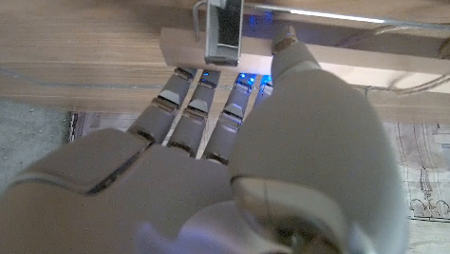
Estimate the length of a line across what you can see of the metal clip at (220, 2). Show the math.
Actual span ≈ 1.7 cm
Endpoints: (206, 1), (243, 4)
Span in pixels = √((243 − 206)² + (4 − 1)²) = 37 px
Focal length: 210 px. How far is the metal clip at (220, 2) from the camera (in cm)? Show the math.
Distance from the camera = focal length × actual span / span in pixels = 210 × 1.7 / 37 = 9.6 cm
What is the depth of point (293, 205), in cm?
4.5
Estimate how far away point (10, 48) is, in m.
0.223
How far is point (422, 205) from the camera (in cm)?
47.9
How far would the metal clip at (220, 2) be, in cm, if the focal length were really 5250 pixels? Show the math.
Distance from the camera = focal length × actual span / span in pixels = 5250 × 1.7 / 37 = 241.2 cm
